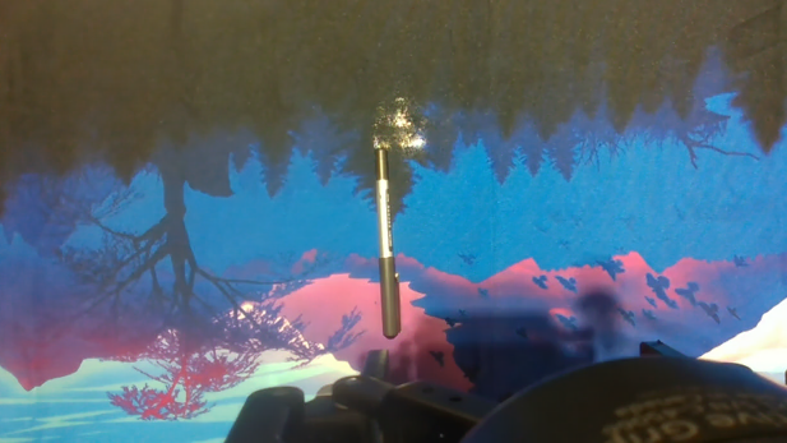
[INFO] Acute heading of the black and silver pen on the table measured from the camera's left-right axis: 85 deg
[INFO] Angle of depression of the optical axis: 87 deg
